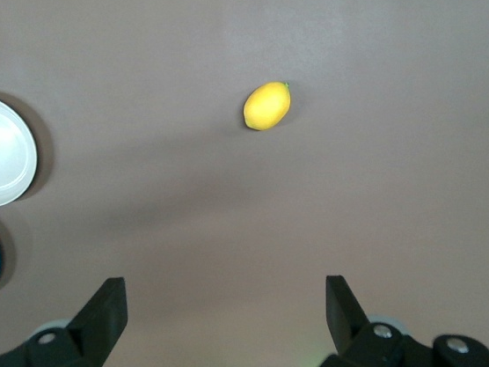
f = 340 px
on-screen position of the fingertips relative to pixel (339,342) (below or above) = Above.
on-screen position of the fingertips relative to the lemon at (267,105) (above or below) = Below.
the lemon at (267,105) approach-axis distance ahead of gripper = 0.38 meters.
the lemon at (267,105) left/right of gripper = Right.
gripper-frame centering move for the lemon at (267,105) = Right by 0.04 meters and up by 0.10 meters.
